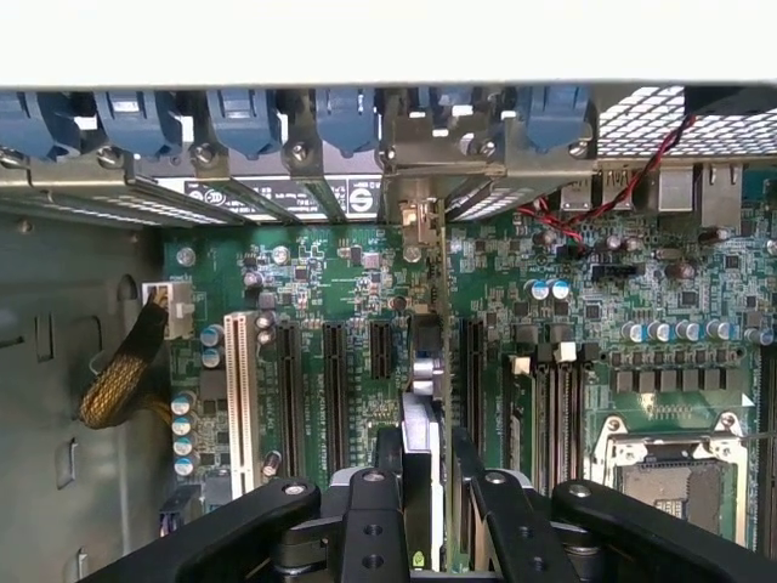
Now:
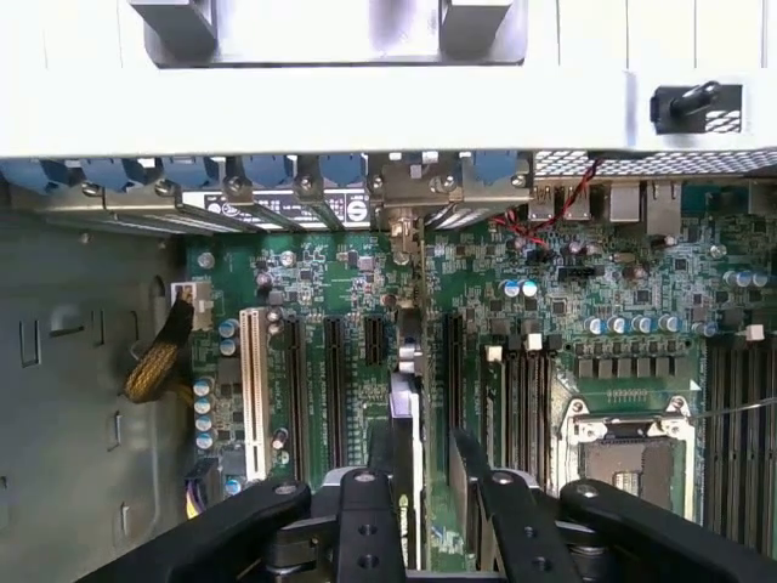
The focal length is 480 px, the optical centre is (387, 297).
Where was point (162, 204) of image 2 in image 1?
[108, 179]
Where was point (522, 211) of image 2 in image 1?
[554, 200]
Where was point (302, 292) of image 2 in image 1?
[298, 293]
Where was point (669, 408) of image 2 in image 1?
[718, 427]
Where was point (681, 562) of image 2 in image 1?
on the gripper
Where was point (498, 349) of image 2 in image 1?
[526, 360]
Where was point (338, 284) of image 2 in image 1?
[339, 285]
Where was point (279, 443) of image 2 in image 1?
[271, 469]
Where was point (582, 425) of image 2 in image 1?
[619, 447]
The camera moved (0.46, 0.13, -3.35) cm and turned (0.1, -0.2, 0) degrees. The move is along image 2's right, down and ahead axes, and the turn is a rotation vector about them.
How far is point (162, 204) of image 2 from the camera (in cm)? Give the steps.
Match in image 1: (108, 179)
Lens distortion: small
Corrected for the turn = (108, 179) rotated by (-0.1, 0.2, 0) degrees = (110, 180)
Disparity in x = 110 − 162 = -52 px
Pixels from centre = 110 − 387 = -277 px
Depth = (focal length × move right − pixels from centre × move ahead) ÷ disparity = (480 × 0.46 − (-277) × (-3.35)) ÷ (-52) = (220.8 − 927.95) ÷ (-52) = -707.15 ÷ (-52) = 13.6 cm
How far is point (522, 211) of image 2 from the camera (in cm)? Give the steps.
Match in image 1: (554, 200)
Lens distortion: small
Corrected for the turn = (554, 200) rotated by (-0.1, 0.2, 0) degrees = (556, 201)
Disparity in x = 556 − 522 = 34 px
Pixels from centre = 556 − 387 = 169 px
Depth = (focal length × move right − pixels from centre × move ahead) ÷ disparity = (480 × 0.46 − 169 × (-3.35)) ÷ 34 = (220.8 − (-566.15)) ÷ 34 = 786.95 ÷ 34 = 23.1 cm
